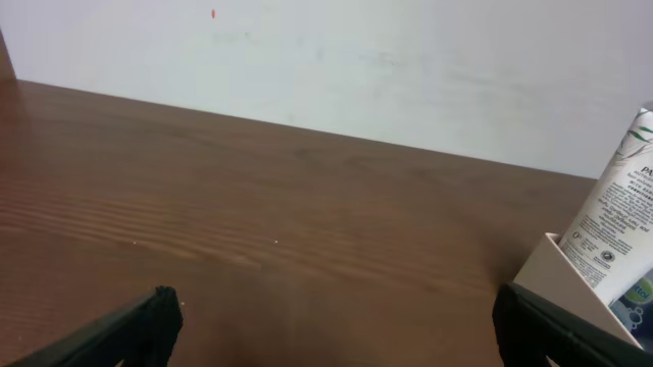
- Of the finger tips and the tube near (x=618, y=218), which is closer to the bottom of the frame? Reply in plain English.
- The finger tips are closer to the bottom edge than the tube near (x=618, y=218).
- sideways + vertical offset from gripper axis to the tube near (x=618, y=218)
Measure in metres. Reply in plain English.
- Move 0.205 m right and 0.051 m down.
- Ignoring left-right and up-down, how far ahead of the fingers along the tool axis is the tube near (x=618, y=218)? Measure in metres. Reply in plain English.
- 0.126 m ahead.
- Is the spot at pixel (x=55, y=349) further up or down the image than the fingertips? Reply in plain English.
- The spot at pixel (x=55, y=349) is further down in the image.
